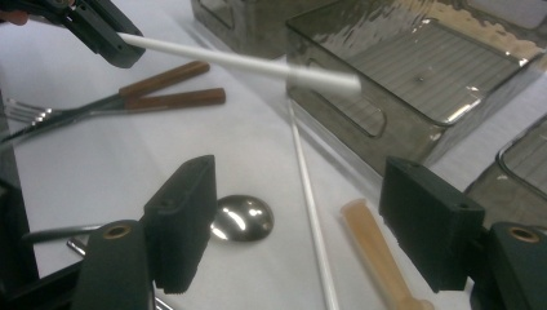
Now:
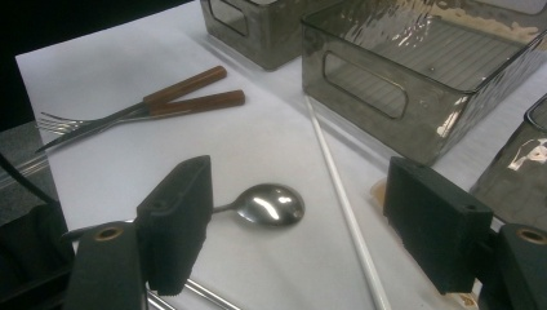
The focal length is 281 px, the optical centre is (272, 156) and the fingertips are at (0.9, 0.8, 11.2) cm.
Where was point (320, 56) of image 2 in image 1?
[304, 61]
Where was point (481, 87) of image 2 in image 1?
[459, 119]
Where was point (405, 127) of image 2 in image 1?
[383, 145]
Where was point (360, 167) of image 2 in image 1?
[335, 182]
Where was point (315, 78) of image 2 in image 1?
[298, 82]
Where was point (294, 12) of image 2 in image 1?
[283, 7]
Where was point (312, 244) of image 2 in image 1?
[277, 261]
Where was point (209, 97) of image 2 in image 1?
[188, 94]
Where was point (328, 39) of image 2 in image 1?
[311, 46]
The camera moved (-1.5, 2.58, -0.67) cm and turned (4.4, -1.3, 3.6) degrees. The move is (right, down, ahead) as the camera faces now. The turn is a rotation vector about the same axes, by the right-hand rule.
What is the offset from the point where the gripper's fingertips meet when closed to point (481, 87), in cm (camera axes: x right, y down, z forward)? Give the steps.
Match in image 1: (459, 119)
Lens distortion: small
With the camera's turn undone = (459, 119) rotated by (-4.4, 1.3, -3.6) degrees = (465, 128)
Shift in y = 128 − 87 = 41 px
Pixels from centre = 128 − 156 = -28 px
Depth = (focal length × move down − pixels from centre × move ahead) / shift = (281 × 2.58 − (-28) × (-0.67)) / 41 = (724.98 − 18.76) / 41 = 706.22 / 41 = 17.2 cm
Right of the camera ≈ 13.0 cm
Down from the camera ≈ -4.3 cm
Offset = (right, down, depth) − fingertips = (13.0, -4.3, 17.2) − (0.9, 0.8, 11.2) = (12.1, -5.1, 6.0) cm
Would the fingertips close on that exact spot? no
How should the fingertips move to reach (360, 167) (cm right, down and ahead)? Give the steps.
Match in image 1: (335, 182)
Lens distortion: small
With the camera's turn undone = (335, 182) rotated by (-4.4, 1.3, -3.6) degrees = (345, 200)
Shift in y = 200 − 167 = 33 px
Pixels from centre = 200 − 156 = 44 px
Depth = (focal length × move down − pixels from centre × move ahead) / shift = (281 × 2.58 − 44 × (-0.67)) / 33 = (724.98 − (-29.48)) / 33 = 754.46 / 33 = 22.9 cm
Right of the camera = (x − centre x) × depth / focal length = (360 − 272) × 22.9 / 281 = 7.2 cm
Down from the camera = (y − centre y) × depth / focal length = (167 − 156) × 22.9 / 281 = 0.9 cm
Offset = (right, down, depth) − fingertips = (7.2, 0.9, 22.9) − (0.9, 0.8, 11.2) = (6.3, 0.1, 11.7) cm
Would the fingertips close on that exact spot? no
